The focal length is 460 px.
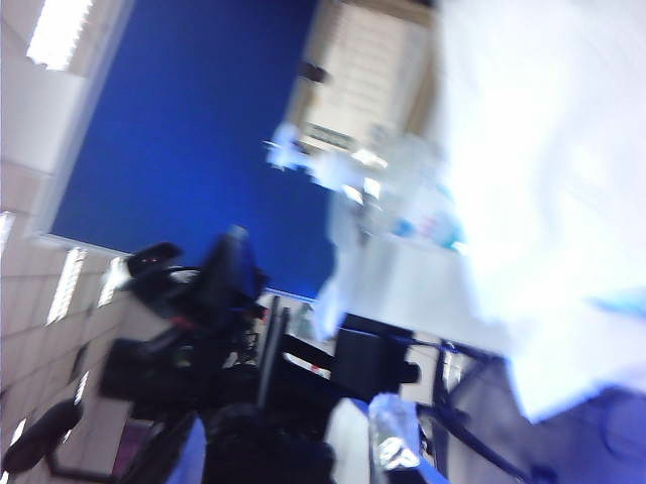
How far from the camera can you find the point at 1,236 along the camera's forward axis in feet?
9.07

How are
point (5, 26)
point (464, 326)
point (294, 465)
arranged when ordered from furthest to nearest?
point (5, 26) → point (294, 465) → point (464, 326)

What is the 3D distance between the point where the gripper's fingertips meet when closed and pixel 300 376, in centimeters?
105.6

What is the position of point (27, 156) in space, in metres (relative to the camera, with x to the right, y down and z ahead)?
(-1.793, -0.499, 2.744)

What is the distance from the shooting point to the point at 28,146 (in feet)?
9.00

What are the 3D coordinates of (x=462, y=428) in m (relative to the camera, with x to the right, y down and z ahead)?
(0.406, 0.569, 1.398)

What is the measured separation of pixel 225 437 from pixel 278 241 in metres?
0.34

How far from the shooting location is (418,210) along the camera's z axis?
337 mm

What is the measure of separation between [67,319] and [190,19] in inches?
141.40

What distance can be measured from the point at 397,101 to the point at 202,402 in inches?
15.27

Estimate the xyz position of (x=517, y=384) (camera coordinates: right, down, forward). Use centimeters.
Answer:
(10.9, 8.4, 26.7)

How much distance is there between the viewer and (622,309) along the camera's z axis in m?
0.20

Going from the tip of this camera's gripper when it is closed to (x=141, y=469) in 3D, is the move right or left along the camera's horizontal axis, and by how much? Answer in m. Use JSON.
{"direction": "left", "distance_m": 0.023}

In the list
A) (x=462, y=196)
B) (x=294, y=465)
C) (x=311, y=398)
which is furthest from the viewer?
(x=311, y=398)

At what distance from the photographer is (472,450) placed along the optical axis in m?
1.34

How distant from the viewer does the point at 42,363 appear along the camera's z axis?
3.47 meters

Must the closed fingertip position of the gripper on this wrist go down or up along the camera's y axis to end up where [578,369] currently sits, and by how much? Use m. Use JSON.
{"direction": "down", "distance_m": 0.026}

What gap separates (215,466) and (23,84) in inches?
120.66

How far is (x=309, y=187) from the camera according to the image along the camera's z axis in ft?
2.46

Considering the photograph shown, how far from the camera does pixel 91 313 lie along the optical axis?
3.98 metres

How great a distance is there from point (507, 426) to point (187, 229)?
3.474 ft

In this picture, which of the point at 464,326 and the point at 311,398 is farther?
the point at 311,398

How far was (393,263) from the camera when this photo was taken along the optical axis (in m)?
0.51

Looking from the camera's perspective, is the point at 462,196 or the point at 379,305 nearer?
the point at 462,196

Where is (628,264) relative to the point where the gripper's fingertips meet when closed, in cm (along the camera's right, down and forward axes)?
(9.9, -3.0, 4.3)

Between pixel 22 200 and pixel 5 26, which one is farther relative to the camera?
pixel 22 200

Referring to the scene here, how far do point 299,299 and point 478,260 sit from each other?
1.905 ft
